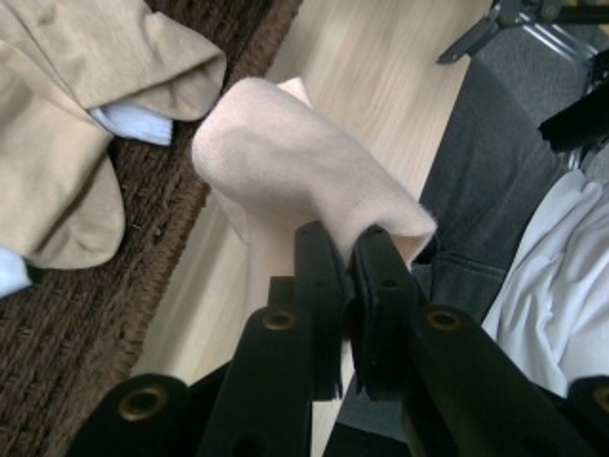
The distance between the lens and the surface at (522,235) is 0.43 m.
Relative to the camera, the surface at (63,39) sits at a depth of 0.23 m.
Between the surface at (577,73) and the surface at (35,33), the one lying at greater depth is the surface at (577,73).
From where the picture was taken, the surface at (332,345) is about 0.08 m away.
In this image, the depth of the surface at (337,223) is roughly 0.11 m.
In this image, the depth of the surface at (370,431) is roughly 0.42 m.
